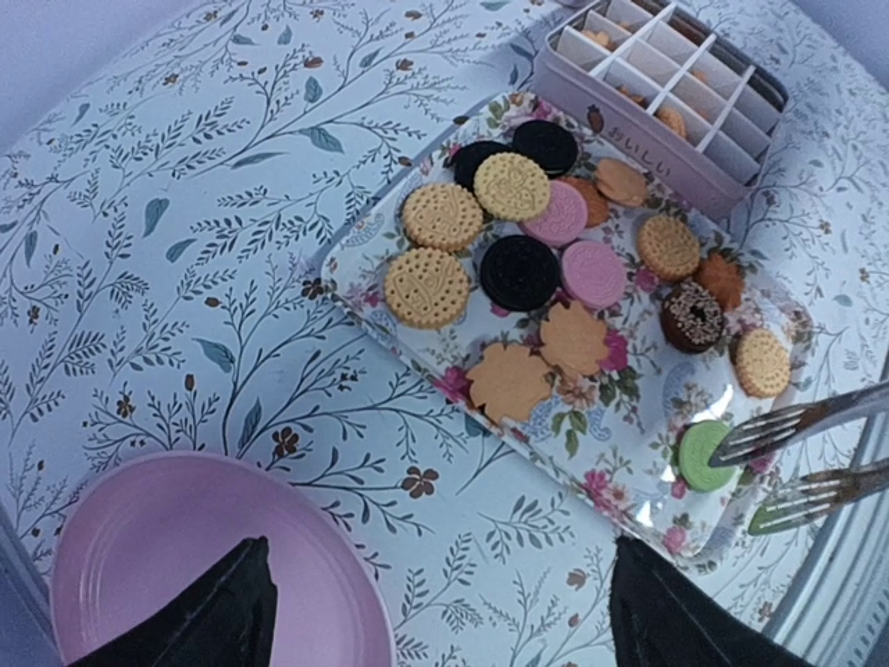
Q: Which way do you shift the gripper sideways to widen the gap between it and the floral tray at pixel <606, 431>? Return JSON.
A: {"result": "left"}
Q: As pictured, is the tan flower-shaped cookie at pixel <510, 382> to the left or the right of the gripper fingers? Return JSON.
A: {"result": "right"}
